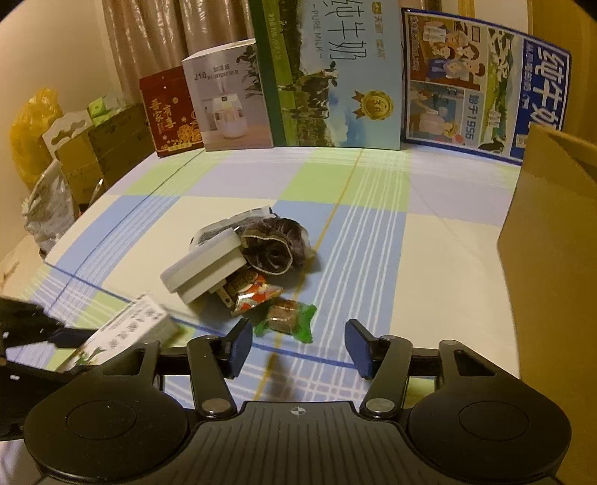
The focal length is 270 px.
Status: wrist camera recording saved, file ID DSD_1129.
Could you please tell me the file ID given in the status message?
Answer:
DSD_1129
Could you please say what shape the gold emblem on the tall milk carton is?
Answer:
Roughly round
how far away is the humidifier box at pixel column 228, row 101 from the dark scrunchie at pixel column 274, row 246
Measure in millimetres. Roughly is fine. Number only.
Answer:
318
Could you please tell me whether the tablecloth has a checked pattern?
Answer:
Yes, it does.
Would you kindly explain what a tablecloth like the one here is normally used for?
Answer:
It is normally used to cover and protect a table.
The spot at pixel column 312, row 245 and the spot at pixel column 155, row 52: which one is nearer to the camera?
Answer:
spot at pixel column 312, row 245
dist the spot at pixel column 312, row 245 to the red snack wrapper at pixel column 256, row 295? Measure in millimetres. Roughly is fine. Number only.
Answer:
86
